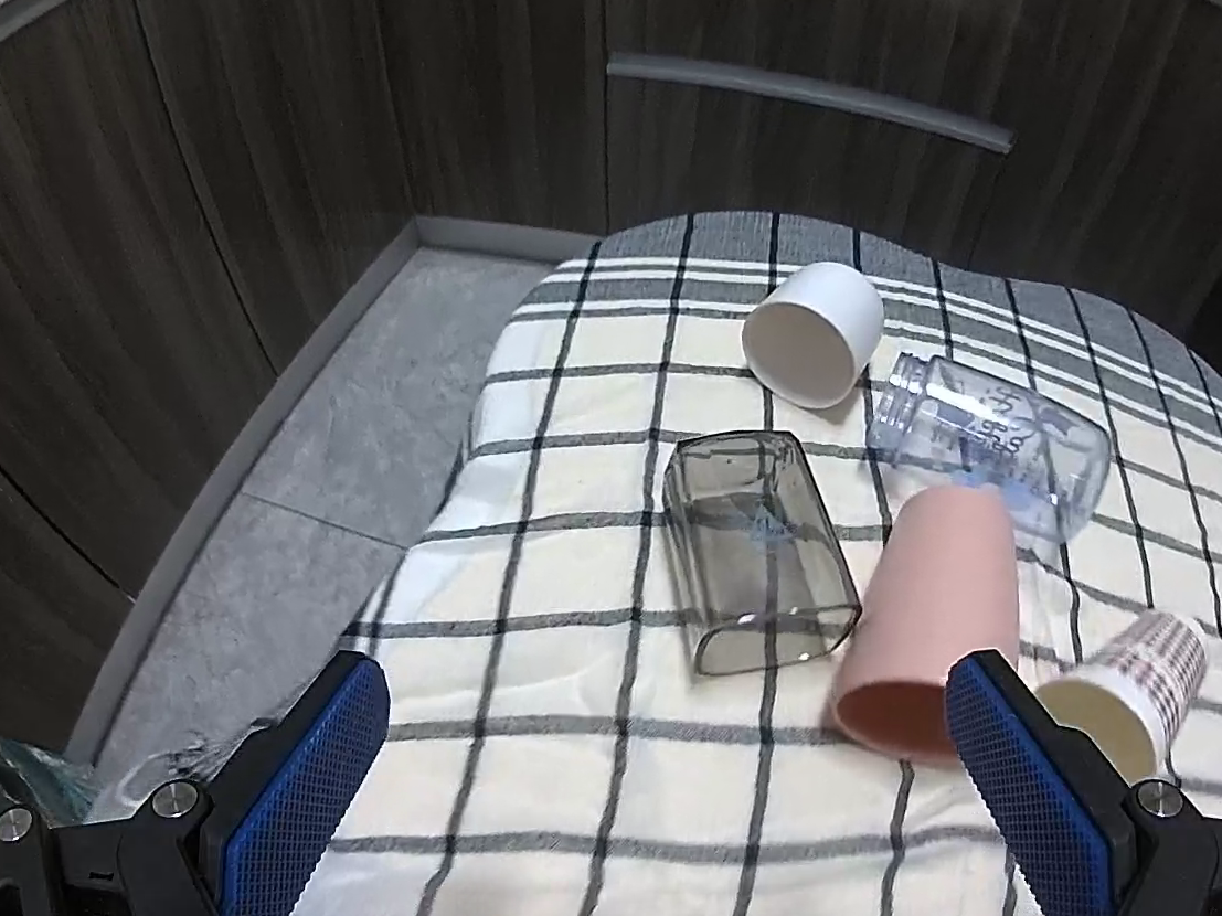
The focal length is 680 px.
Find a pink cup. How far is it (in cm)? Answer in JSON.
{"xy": [941, 599], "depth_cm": 24.3}
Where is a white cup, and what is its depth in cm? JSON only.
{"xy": [813, 334], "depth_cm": 34.7}
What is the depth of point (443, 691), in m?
0.275
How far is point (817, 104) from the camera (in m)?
0.846
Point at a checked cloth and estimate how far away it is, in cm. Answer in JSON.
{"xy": [609, 898], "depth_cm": 22.6}
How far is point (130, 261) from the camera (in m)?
0.573
